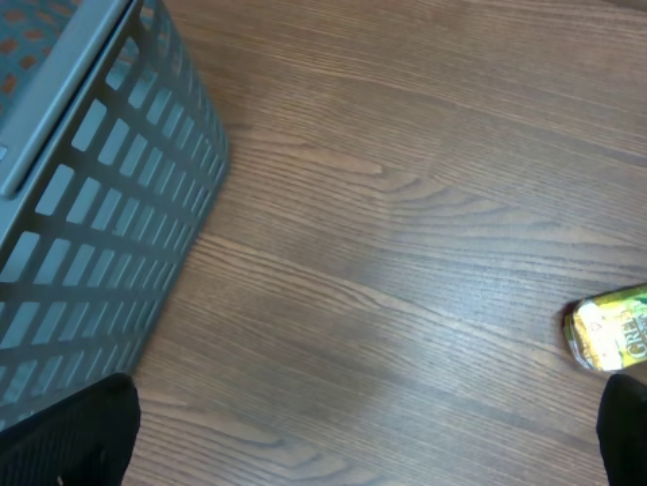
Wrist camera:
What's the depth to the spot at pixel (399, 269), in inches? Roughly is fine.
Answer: 17 in.
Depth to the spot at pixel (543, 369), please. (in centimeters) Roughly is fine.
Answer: 40 cm.
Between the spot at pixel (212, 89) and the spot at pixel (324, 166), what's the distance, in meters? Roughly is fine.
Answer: 0.15 m.
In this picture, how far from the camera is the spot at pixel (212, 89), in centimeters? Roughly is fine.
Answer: 49 cm.
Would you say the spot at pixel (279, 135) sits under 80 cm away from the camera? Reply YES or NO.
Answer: YES.
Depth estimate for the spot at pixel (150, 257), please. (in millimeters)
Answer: 359 mm.
